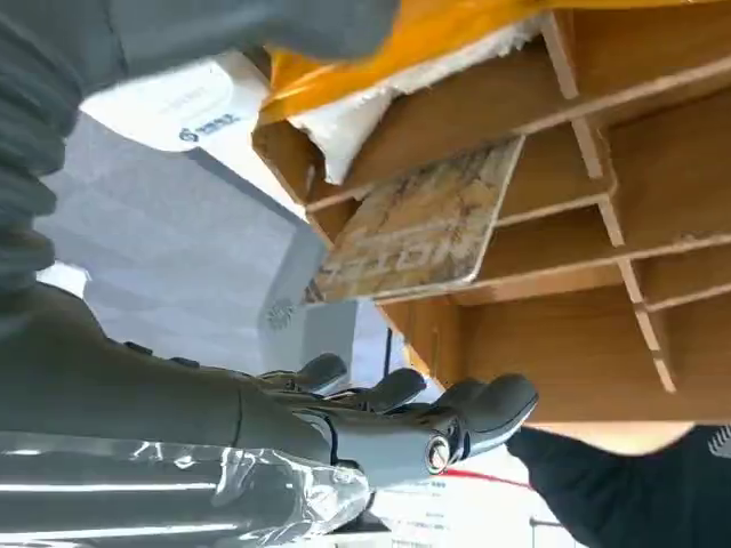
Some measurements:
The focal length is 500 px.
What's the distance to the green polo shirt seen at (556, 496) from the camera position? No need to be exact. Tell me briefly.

I can't tell, because I don't see any green polo shirt.

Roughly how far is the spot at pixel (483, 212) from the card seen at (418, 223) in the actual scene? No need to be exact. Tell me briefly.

Somewhere around 0.02 metres.

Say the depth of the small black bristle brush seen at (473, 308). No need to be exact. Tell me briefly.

There isn't a small black bristle brush in this view.

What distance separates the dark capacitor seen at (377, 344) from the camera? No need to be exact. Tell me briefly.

I don't see a dark capacitor.

